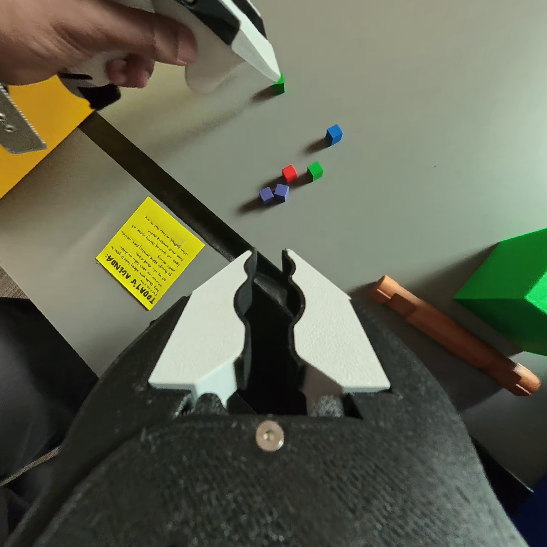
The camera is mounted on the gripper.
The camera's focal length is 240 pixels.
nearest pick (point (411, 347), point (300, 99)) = point (411, 347)
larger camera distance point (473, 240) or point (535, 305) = point (473, 240)
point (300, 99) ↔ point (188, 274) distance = 19.3 cm
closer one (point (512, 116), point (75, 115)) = point (512, 116)
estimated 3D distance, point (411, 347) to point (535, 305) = 7.9 cm
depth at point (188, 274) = 21.4 cm
